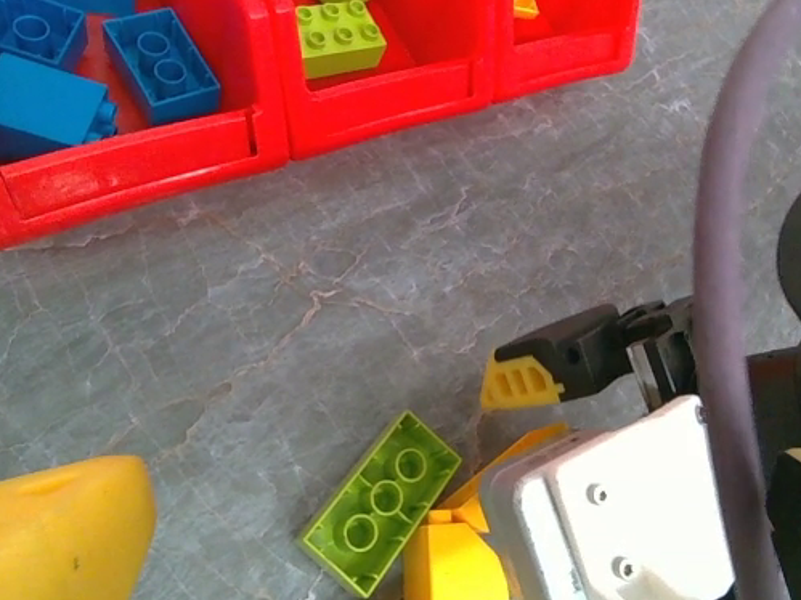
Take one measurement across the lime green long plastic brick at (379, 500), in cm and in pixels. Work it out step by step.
Physical size ~ 3.2 cm
Opposite edges: (349, 476), (414, 529)
Apparent size = sqrt((414 - 349)**2 + (529 - 476)**2) = 84 px
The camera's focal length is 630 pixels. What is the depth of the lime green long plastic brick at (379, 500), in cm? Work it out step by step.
Distance from the camera = focal length * physical size / apparent size = 630 * 3.2 / 84 = 24.0 cm
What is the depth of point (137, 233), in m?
0.269
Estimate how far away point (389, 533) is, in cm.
24.6
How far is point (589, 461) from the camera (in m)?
0.165
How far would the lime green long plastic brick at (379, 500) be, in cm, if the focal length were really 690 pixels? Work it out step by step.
Distance from the camera = focal length * physical size / apparent size = 690 * 3.2 / 84 = 26.3 cm
